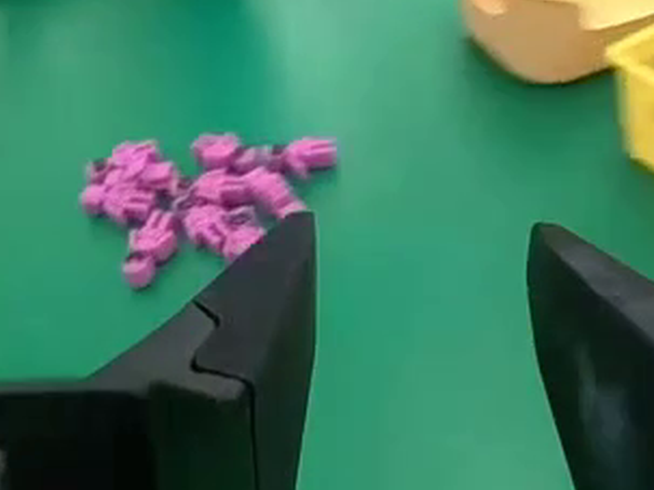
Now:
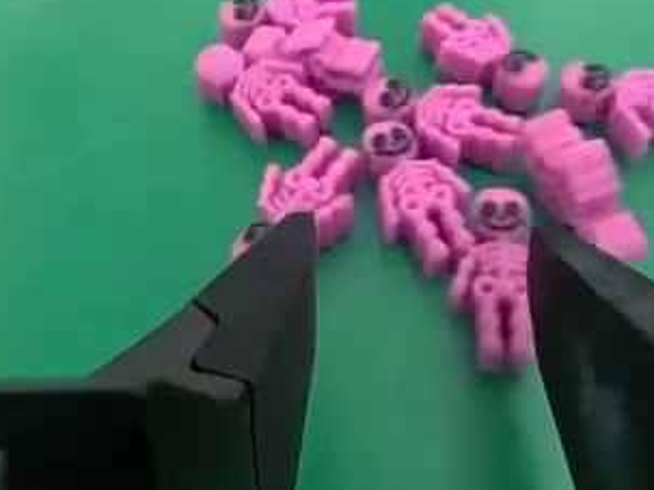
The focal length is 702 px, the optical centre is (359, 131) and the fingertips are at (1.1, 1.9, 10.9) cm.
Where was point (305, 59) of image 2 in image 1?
[136, 179]
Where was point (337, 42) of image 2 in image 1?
[150, 166]
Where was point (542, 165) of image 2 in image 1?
[260, 193]
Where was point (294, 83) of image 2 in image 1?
[134, 191]
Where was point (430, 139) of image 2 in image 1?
[204, 197]
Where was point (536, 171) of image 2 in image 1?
[257, 197]
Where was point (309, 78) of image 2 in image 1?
[141, 187]
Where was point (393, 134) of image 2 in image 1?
[188, 199]
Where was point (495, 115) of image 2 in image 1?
[233, 178]
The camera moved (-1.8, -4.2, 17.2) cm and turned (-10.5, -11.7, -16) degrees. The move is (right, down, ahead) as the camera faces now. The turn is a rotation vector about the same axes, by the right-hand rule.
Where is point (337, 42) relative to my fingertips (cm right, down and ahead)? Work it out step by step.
In image 1: (150, 166)
Lens distortion: small
With the camera's turn undone = (150, 166) rotated by (10.5, 11.7, 16) degrees = (312, 1)
Disparity in y = 1 − 42 = -41 px
Pixels from centre = 1 − 131 = -130 px
Depth = (focal length × move down − pixels from centre × move ahead) ÷ disparity = (702 × (-4.2) − (-130) × 17.2) ÷ (-41) = (-2948.4 − (-2236)) ÷ (-41) = -712.4 ÷ (-41) = 17.4 cm
Right of the camera = (x − centre x) × depth ÷ focal length = (337 − 359) × 17.4 ÷ 702 = -0.5 cm
Down from the camera = (y − centre y) × depth ÷ focal length = (42 − 131) × 17.4 ÷ 702 = -2.2 cm
Offset = (right, down, depth) − fingertips = (-0.5, -2.2, 17.4) − (1.1, 1.9, 10.9) = (-1.6, -4.1, 6.5) cm
Is that point where the fingertips would close? no
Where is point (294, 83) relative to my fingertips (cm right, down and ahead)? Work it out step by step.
In image 1: (134, 191)
Lens distortion: small
With the camera's turn undone = (134, 191) rotated by (10.5, 11.7, 16) degrees = (292, 21)
Disparity in y = 21 − 83 = -62 px
Pixels from centre = 21 − 131 = -110 px
Depth = (focal length × move down − pixels from centre × move ahead) ÷ disparity = (702 × (-4.2) − (-110) × 17.2) ÷ (-62) = (-2948.4 − (-1892)) ÷ (-62) = -1056.4 ÷ (-62) = 17.0 cm
Right of the camera = (x − centre x) × depth ÷ focal length = (294 − 359) × 17.0 ÷ 702 = -1.6 cm
Down from the camera = (y − centre y) × depth ÷ focal length = (83 − 131) × 17.0 ÷ 702 = -1.2 cm
Offset = (right, down, depth) − fingertips = (-1.6, -1.2, 17.0) − (1.1, 1.9, 10.9) = (-2.7, -3.1, 6.1) cm
Is that point where the fingertips would close? no
